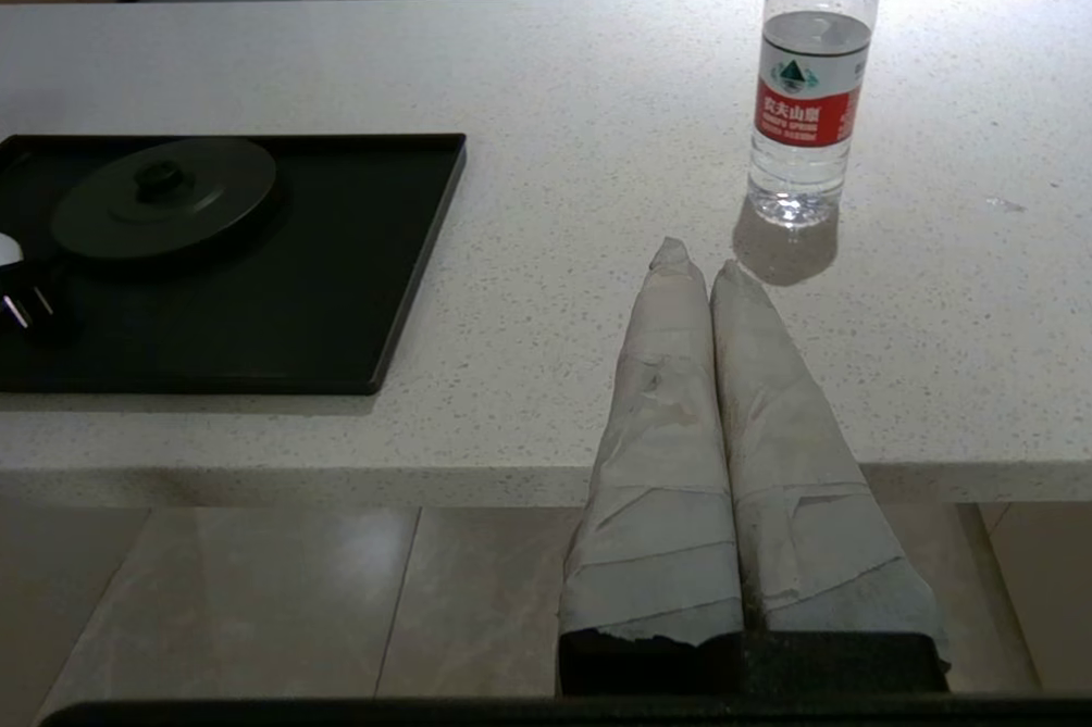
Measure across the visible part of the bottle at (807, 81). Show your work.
Actual size ~ 5.8 cm
Edges: (759, 75), (860, 89)
Apparent size = sqrt((860 - 759)**2 + (89 - 75)**2) = 102 px
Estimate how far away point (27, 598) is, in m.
1.027
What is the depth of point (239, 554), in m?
1.184
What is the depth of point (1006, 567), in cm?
111.1
